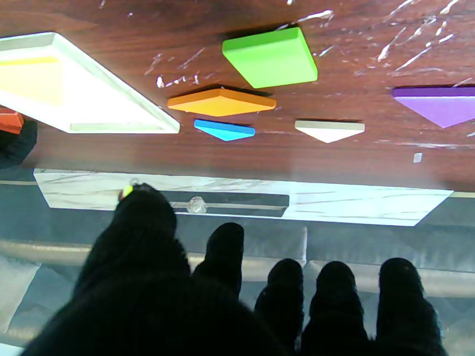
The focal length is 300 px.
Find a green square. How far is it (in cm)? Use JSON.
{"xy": [269, 56], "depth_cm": 18.4}
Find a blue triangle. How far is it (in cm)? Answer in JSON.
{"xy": [227, 131], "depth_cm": 32.7}
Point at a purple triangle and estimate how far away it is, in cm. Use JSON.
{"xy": [448, 105], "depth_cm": 23.2}
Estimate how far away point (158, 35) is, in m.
0.188
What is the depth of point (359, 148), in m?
0.369
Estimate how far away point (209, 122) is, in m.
0.320
